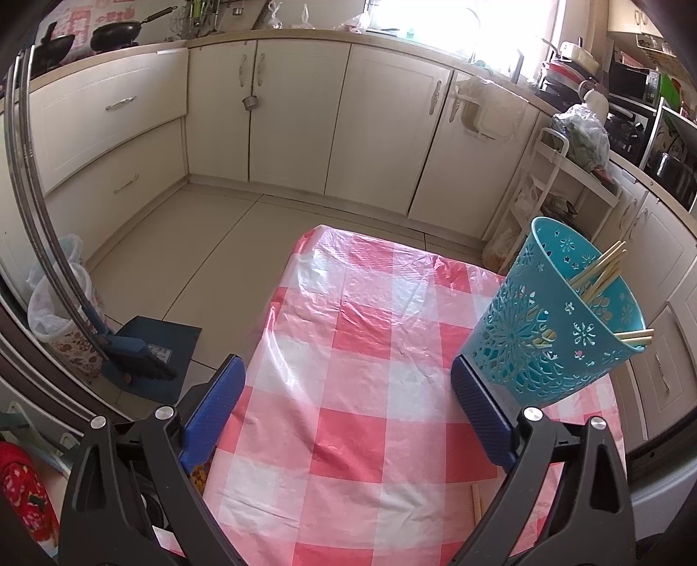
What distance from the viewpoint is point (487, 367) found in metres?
0.18

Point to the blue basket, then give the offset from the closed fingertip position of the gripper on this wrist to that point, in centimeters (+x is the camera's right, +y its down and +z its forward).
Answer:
(545, 331), offset (11.7, -0.6, -0.6)

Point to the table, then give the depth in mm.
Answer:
(349,348), 238 mm

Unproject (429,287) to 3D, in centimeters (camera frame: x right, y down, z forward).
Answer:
(10.1, 0.5, 31.4)

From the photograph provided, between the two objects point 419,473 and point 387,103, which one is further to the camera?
point 387,103

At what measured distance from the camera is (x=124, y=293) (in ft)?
2.25

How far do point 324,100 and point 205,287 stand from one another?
79.2cm

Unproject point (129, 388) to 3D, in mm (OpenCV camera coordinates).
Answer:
(-522, 253, 449)

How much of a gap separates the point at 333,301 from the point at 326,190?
947 mm

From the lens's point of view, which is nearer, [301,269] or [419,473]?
[419,473]

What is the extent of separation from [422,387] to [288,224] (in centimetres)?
96.4

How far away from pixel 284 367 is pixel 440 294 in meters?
0.20

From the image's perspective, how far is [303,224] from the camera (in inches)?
42.70

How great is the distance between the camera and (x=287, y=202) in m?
1.18

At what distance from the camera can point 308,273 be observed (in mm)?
290

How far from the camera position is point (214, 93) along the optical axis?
0.82 meters

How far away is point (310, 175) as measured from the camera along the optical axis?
1076mm

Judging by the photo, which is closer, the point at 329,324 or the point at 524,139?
the point at 329,324

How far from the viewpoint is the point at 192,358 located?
615mm
